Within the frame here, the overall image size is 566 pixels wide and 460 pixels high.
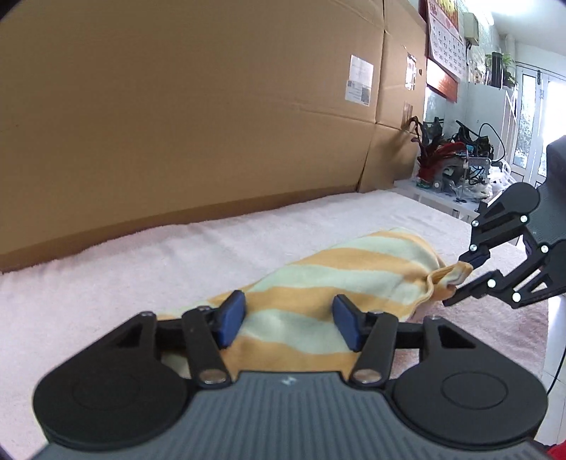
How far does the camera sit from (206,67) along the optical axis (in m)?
0.254

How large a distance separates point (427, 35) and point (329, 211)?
68.5 centimetres

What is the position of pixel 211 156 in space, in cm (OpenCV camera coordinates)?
(-10.3, -10.3, 32.0)

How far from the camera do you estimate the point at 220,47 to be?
0.252m

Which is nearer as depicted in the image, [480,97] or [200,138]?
[200,138]

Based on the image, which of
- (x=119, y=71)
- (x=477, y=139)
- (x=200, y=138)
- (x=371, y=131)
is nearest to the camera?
(x=119, y=71)

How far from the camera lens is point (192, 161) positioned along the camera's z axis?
1.007 feet

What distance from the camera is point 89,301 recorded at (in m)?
0.188

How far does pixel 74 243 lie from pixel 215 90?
0.256 metres

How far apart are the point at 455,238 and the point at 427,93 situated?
558 millimetres

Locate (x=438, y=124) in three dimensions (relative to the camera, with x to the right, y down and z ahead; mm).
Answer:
(552, -417, 818)

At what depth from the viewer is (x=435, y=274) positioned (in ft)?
0.645

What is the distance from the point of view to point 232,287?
0.778ft

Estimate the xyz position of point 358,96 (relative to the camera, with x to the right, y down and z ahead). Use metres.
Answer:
(0.126, -0.262, 0.437)

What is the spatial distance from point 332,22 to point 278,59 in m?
0.140

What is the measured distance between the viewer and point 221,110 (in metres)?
0.296

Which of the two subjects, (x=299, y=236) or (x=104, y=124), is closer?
(x=104, y=124)

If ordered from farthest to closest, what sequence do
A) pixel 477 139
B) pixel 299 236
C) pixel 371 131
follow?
pixel 477 139 → pixel 371 131 → pixel 299 236

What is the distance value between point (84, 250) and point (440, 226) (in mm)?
562

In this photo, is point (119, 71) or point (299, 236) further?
point (299, 236)

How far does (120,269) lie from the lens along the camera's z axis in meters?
0.237

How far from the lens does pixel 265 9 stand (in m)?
0.256

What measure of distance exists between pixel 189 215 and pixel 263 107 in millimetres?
179
